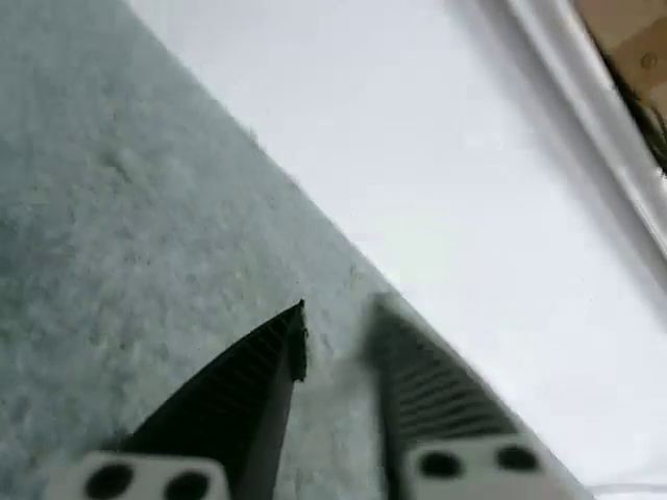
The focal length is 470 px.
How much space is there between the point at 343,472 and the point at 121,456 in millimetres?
236

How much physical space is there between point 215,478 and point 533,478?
0.158 ft

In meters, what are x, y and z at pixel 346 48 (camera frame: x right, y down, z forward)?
(0.011, -0.169, 0.394)

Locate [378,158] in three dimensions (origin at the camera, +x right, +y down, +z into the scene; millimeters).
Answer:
(43, -86, 441)

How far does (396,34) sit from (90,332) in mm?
320

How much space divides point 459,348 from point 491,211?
17.7cm

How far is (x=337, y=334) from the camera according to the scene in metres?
0.367

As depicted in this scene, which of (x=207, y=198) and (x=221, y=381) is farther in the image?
(x=207, y=198)

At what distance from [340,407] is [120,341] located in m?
0.159

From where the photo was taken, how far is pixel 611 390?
1.853ft

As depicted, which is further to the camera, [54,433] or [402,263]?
[402,263]

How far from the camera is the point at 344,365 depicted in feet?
1.155

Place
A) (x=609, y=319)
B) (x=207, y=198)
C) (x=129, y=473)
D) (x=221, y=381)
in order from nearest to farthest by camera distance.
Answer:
1. (x=129, y=473)
2. (x=221, y=381)
3. (x=207, y=198)
4. (x=609, y=319)

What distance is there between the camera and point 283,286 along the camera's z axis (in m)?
0.345

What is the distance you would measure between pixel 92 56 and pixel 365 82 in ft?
0.690

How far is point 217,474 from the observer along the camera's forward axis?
0.074m

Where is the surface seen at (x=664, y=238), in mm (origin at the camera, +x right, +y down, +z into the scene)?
(308, -12, 437)

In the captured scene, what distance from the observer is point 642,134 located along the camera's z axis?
39.1 cm

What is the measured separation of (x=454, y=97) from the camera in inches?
16.04

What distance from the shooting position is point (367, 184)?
1.491 feet

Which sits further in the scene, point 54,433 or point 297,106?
point 297,106

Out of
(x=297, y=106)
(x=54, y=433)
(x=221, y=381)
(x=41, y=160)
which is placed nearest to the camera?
(x=221, y=381)

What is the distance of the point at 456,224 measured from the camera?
0.469 meters
